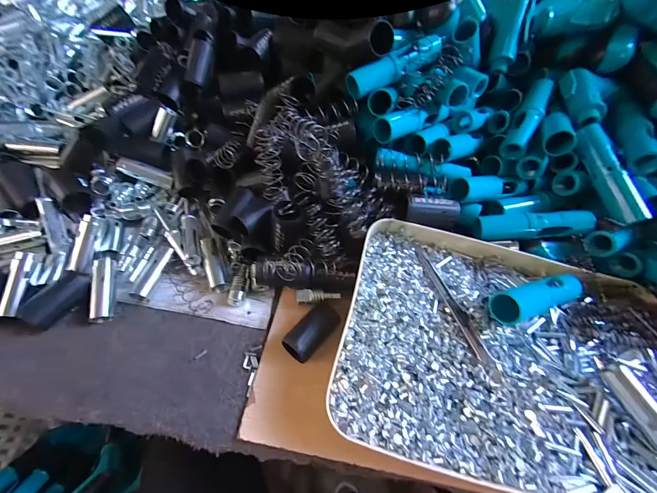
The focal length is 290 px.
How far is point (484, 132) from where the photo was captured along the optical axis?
1.347 feet

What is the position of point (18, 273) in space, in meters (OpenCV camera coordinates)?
(-0.339, 0.030, 0.319)

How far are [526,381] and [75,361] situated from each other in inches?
17.59

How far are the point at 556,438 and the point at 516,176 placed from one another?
0.935 feet

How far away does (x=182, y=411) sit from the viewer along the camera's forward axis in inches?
11.18

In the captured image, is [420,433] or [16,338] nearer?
[420,433]

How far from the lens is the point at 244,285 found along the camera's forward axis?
35.1 cm

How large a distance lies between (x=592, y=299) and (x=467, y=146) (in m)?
0.23

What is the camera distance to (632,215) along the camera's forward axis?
316 millimetres

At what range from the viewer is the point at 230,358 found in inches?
12.34

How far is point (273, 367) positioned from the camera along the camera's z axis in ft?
1.01

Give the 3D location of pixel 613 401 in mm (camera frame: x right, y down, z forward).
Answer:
(254, 138, 259)

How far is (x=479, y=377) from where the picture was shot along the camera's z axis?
0.873ft

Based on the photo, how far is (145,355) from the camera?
1.031ft

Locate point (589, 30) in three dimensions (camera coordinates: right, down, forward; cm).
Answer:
(35.0, -29.0, 39.0)

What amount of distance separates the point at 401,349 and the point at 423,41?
34.8 cm

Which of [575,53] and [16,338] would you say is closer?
[16,338]

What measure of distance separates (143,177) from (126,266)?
5.40 inches

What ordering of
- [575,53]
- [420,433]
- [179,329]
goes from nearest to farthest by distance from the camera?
[420,433]
[179,329]
[575,53]

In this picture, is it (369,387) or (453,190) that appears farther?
(453,190)

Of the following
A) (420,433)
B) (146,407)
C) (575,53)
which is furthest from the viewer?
(575,53)

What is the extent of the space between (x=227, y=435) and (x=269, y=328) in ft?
0.35

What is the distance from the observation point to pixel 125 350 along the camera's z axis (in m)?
0.32
